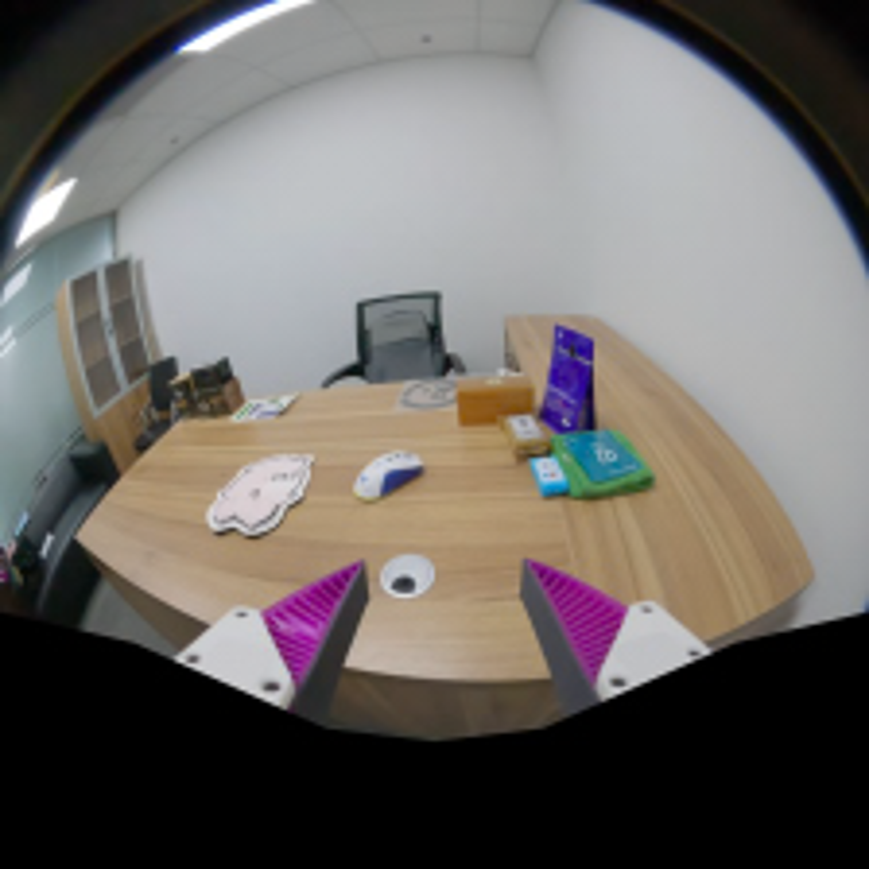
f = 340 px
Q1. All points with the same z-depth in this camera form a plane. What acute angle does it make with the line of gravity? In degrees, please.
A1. 30 deg.

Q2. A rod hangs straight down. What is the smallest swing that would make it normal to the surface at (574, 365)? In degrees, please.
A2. 70 deg.

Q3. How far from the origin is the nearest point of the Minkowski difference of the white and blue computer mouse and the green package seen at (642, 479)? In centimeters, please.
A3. 22.5 cm.

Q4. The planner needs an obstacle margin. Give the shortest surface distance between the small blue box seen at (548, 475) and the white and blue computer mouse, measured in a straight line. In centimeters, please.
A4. 19.1 cm.

